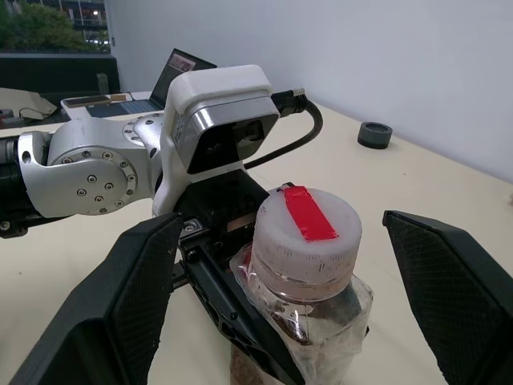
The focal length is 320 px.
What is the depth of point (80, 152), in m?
0.204
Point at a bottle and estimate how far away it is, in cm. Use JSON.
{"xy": [302, 277], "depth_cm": 10.7}
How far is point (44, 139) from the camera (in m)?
0.223
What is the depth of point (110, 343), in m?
0.058
